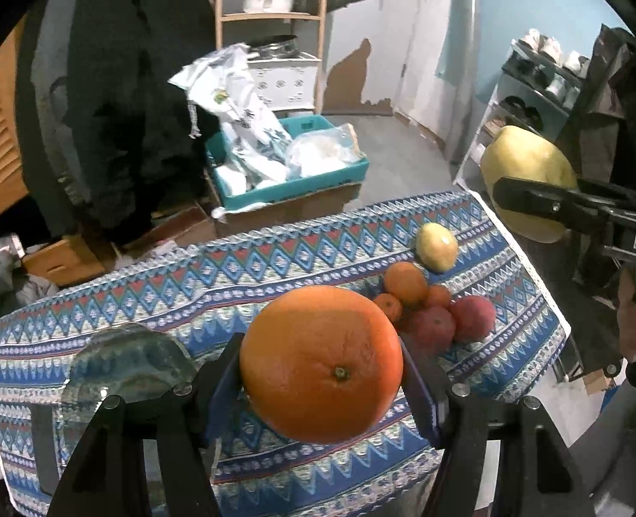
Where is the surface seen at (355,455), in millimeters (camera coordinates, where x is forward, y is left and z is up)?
(229, -41, -216)

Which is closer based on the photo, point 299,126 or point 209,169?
point 209,169

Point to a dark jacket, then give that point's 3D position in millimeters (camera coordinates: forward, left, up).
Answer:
[124,103], at (327, 362, 294)

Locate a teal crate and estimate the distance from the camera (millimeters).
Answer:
(288, 184), 520 millimeters

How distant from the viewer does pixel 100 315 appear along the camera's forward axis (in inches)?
11.34

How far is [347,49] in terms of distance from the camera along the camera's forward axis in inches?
48.66

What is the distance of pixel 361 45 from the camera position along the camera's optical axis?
1225 mm

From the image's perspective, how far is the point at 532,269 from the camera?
1.354 ft

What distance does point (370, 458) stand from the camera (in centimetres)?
22.6

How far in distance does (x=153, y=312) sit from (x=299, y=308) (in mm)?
323

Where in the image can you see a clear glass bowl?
(124, 365)

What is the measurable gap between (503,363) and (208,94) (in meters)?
0.684

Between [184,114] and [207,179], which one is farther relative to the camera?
[207,179]

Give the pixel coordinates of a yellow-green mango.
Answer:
(436, 246)

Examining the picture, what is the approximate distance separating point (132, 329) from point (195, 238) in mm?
474

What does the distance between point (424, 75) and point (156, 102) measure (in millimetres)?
1696

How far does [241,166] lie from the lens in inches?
21.77

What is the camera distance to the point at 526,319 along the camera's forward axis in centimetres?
36.0

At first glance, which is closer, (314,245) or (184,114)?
(314,245)

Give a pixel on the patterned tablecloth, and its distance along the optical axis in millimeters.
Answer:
(253, 274), 356 millimeters

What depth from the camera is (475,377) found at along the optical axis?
0.956 ft

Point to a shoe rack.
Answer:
(532, 103)

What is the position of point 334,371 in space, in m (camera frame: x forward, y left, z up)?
(0.076, -0.005, -0.035)
